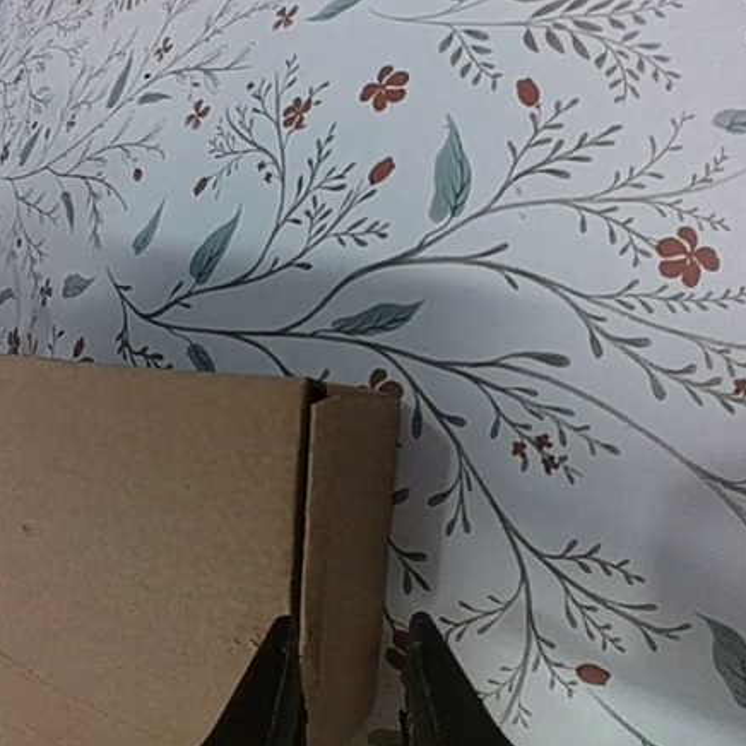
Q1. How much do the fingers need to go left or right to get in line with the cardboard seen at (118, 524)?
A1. 5.1 centimeters left

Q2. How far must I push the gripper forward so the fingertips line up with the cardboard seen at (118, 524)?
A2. about 2.9 centimeters

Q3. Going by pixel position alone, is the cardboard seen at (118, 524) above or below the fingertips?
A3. above

